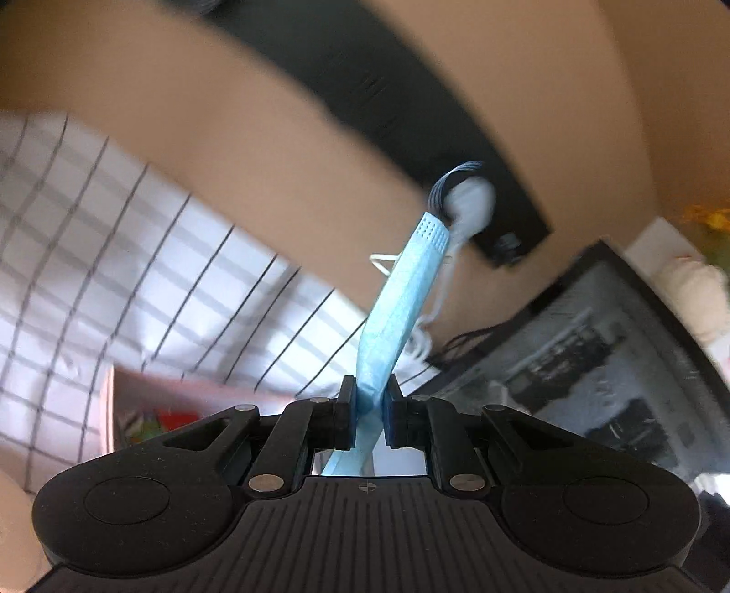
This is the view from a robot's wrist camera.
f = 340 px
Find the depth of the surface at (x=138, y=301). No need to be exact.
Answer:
approximately 10 inches
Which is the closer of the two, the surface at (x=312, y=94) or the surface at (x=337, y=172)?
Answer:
the surface at (x=312, y=94)
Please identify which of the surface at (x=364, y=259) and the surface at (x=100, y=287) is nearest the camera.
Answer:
the surface at (x=100, y=287)
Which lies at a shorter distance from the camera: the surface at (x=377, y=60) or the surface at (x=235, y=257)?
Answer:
the surface at (x=377, y=60)
